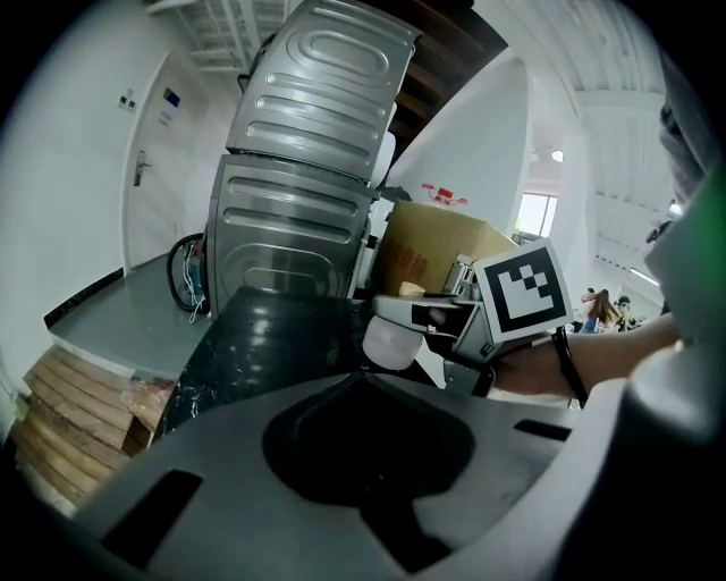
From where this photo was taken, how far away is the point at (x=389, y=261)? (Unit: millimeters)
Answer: 815 millimeters.
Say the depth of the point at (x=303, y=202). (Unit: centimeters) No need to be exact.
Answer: 48 centimeters.
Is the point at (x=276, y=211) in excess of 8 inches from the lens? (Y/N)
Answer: Y.
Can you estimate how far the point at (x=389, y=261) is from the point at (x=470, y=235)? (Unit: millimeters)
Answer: 415 millimeters.
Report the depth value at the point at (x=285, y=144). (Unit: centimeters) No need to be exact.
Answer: 38 centimeters.
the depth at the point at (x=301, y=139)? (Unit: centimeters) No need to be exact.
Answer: 39 centimeters.
